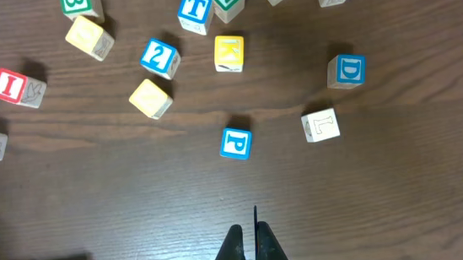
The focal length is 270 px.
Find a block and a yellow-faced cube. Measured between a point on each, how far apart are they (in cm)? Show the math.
Block: pixel (87, 36), depth: about 28.2 cm
Yellow-faced cube: pixel (150, 100), depth: about 28.6 cm
Difference in the image plane: about 9.2 cm
Depth difference = 28.6 - 28.2 = 0.4 cm
Distance = sqrt(difference in the image plane^2 + depth difference^2) = sqrt(9.2^2 + 0.4^2) = 9.2 cm
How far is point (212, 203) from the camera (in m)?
0.320
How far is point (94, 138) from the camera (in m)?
0.313
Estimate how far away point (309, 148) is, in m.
0.325
